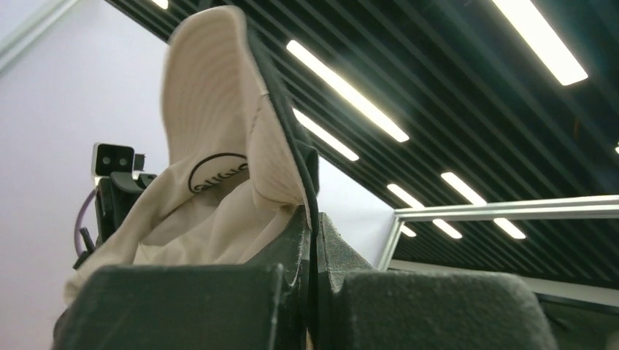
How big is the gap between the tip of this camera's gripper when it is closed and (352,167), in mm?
3090

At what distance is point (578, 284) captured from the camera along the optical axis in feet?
11.019

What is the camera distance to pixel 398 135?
2.523 meters

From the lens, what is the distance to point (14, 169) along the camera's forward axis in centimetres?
60.3

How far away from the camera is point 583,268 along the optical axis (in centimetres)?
313.7

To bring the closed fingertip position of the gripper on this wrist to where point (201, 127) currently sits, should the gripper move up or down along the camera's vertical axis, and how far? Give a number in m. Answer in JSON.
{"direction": "up", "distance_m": 0.047}

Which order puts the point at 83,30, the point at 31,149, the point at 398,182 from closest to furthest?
the point at 31,149
the point at 83,30
the point at 398,182

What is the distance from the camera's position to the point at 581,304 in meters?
3.155

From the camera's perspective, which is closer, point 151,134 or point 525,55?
point 151,134

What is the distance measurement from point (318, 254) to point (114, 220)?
0.324 metres

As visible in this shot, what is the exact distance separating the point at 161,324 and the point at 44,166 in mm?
795

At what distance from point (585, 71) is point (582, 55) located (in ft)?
0.297

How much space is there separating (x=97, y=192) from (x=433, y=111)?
7.119ft

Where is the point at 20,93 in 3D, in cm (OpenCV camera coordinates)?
(-58.5, -16.7, 61.7)

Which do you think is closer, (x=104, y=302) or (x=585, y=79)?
(x=104, y=302)

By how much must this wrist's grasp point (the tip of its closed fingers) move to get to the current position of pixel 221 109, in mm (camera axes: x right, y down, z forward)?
(-48, -54, 15)

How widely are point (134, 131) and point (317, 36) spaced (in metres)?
1.608

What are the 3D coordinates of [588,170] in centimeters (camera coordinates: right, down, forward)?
(177.9, -4.7, 202.3)

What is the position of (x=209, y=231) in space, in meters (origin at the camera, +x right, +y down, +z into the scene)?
(-0.059, 0.030, 0.177)

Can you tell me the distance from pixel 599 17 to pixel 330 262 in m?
1.868

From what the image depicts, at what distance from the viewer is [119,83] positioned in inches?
27.48

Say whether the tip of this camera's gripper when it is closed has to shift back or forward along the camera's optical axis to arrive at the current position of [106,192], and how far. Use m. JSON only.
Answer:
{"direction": "forward", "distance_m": 0.197}

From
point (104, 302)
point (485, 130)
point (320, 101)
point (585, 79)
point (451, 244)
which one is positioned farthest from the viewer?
point (451, 244)

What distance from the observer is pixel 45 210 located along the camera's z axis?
61.9 centimetres

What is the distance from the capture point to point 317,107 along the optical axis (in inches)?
105.02

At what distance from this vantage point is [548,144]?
1.996m

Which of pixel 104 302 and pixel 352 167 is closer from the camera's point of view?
pixel 104 302
